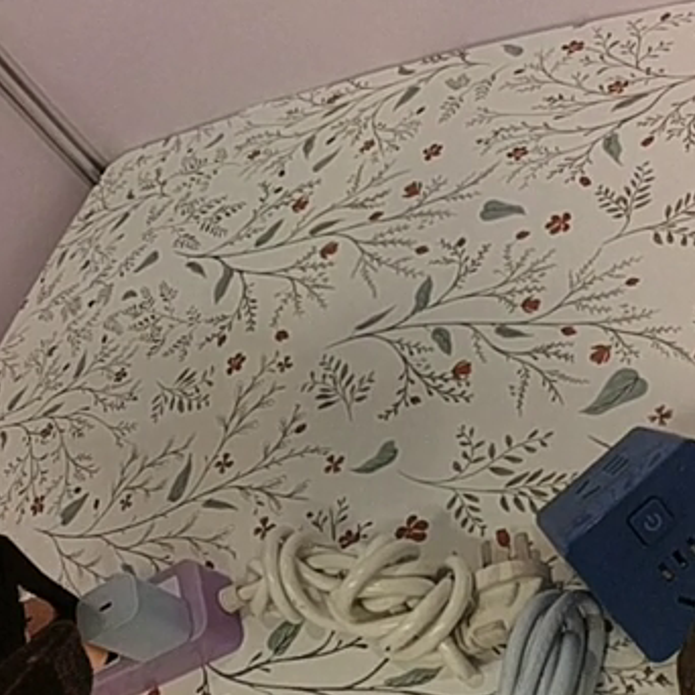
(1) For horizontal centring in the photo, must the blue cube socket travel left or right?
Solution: left
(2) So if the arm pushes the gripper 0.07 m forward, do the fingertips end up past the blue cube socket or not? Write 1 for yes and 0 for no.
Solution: 0
